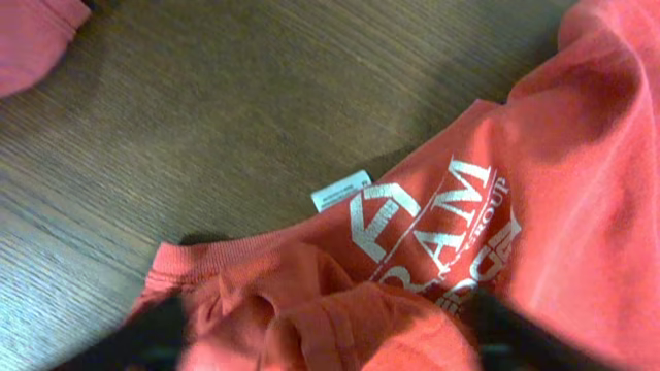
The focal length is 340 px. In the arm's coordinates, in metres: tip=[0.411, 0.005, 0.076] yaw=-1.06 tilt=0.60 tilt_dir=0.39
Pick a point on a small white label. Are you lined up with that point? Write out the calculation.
Small white label: at (328, 196)
Where the gripper would land if it went straight down: (319, 282)
Error right in the image ≈ 0.005 m
Error up in the image ≈ 0.040 m
Image right, in the arm's axes = (cos(yaw), sin(yaw)) = (cos(-1.06), sin(-1.06)) = (0.489, -0.872)
Image up, in the arm's axes = (-sin(yaw), cos(yaw)) = (0.872, 0.489)
Move = error right × image right + error up × image up = 0.005 × (0.489, -0.872) + 0.040 × (0.872, 0.489) = (0.037, 0.015) m
New position = tip + move = (0.411, 0.005) + (0.037, 0.015) = (0.448, 0.020) m
Length of the move = √(0.037² + 0.015²) = 0.040 m
Lined up (within 0.02 m)? 0.040 ≥ 0.02, so no
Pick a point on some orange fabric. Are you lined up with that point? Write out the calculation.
Orange fabric: at (512, 211)
Where the gripper would land if it went straight down: (319, 282)
Error right in the image ≈ 0.086 m
Error up in the image ≈ 0.031 m
Image right, in the arm's axes = (cos(yaw), sin(yaw)) = (cos(-1.06), sin(-1.06)) = (0.489, -0.872)
Image up, in the arm's axes = (-sin(yaw), cos(yaw)) = (0.872, 0.489)
Move = error right × image right + error up × image up = 0.086 × (0.489, -0.872) + 0.031 × (0.872, 0.489) = (0.069, -0.060) m
New position = tip + move = (0.411, 0.005) + (0.069, -0.060) = (0.480, -0.055) m
Length of the move = √(0.069² + (-0.060)²) = 0.091 m
Lined up (within 0.02 m)? 0.091 ≥ 0.02, so no
